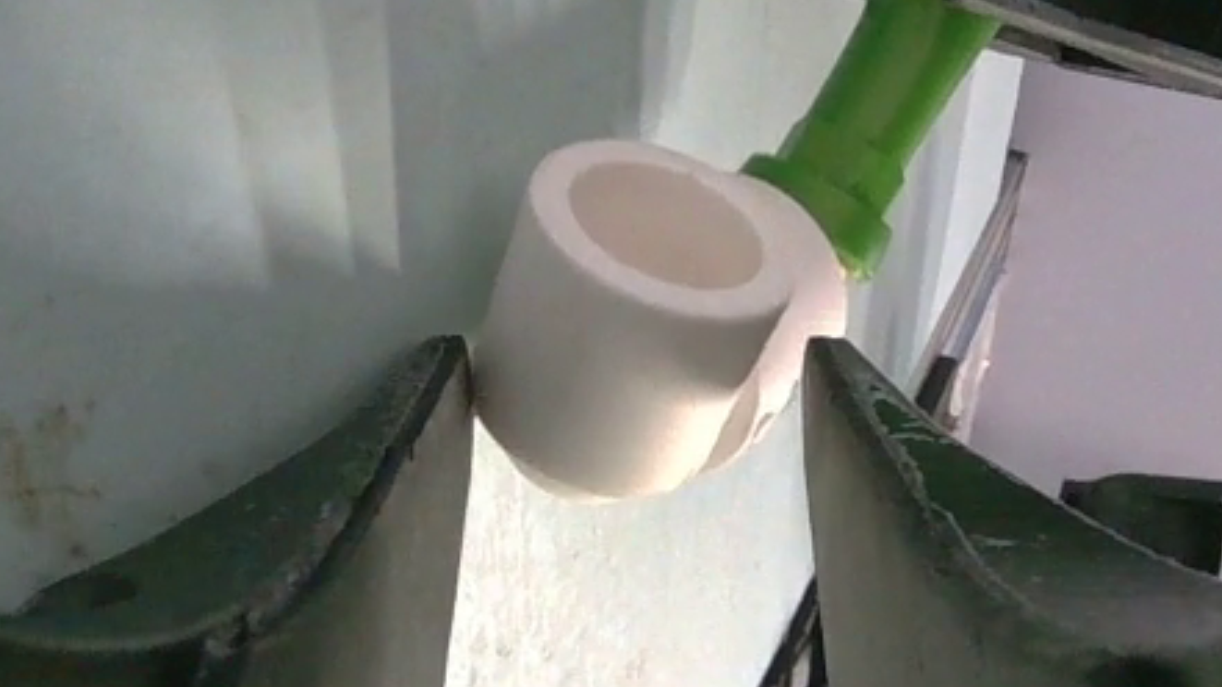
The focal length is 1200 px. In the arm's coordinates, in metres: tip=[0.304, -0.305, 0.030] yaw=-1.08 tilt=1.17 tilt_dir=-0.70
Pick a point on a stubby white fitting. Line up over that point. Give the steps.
Stubby white fitting: at (666, 295)
Going straight down, the gripper lands at: (643, 357)
Offset right in the picture: about -0.006 m
Offset up in the picture: about 0.014 m
Picture right, in the arm's axes = (cos(yaw), sin(yaw)) = (cos(-1.08), sin(-1.08)) = (0.471, -0.882)
Picture up, in the arm's axes = (-sin(yaw), cos(yaw)) = (0.882, 0.471)
Move = offset right * picture right + offset up * picture up = -0.006 * (0.471, -0.882) + 0.014 * (0.882, 0.471) = (0.010, 0.012) m
Goal = tip + move = (0.304, -0.305) + (0.010, 0.012) = (0.314, -0.293) m
Distance to move = sqrt(0.010^2 + 0.012^2) = 0.016 m
Lined up before the move (within 0.02 m)? 0.016 < 0.02, so yes
